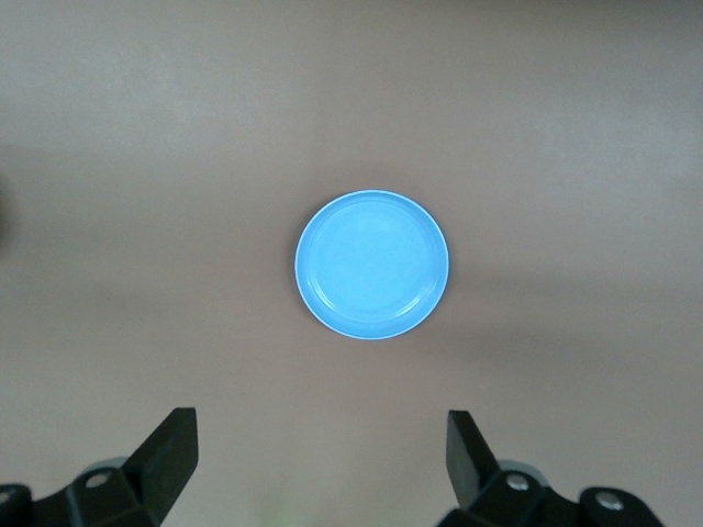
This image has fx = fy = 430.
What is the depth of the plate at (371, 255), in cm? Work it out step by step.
Real span ≈ 19.8 cm
Edges: (296, 264), (448, 264)
Apparent span = 448 − 296 = 152 px
Depth = focal length × real span / apparent span = 430 × 19.8 / 152 = 56.0 cm
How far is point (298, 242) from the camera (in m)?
0.57
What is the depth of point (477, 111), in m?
0.53
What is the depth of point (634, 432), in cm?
62.6
